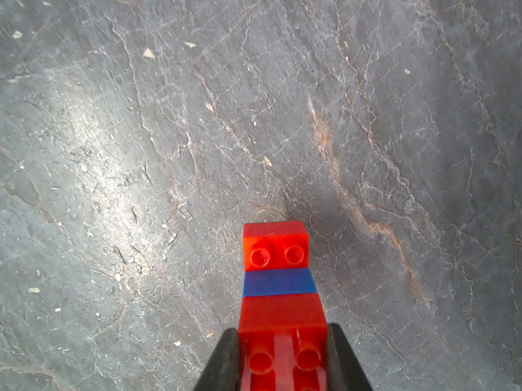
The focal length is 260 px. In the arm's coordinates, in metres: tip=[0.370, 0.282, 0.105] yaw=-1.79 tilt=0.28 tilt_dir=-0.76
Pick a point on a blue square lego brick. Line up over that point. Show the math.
Blue square lego brick: pixel (292, 280)
Spot straight below the gripper: (282, 351)
Error right in the picture ≈ 0.008 m
Error up in the picture ≈ 0.015 m
Picture right, in the arm's axes = (cos(yaw), sin(yaw)) = (cos(-1.79), sin(-1.79)) = (-0.217, -0.976)
Picture up, in the arm's axes = (-sin(yaw), cos(yaw)) = (0.976, -0.217)
Move = error right × picture right + error up × picture up = 0.008 × (-0.217, -0.976) + 0.015 × (0.976, -0.217) = (0.013, -0.011) m
Target = tip + move = (0.370, 0.282) + (0.013, -0.011) = (0.383, 0.271) m
Length of the move = √(0.013² + (-0.011)²) = 0.017 m
Lined up before the move (within 0.02 m)? 0.017 < 0.02, so yes
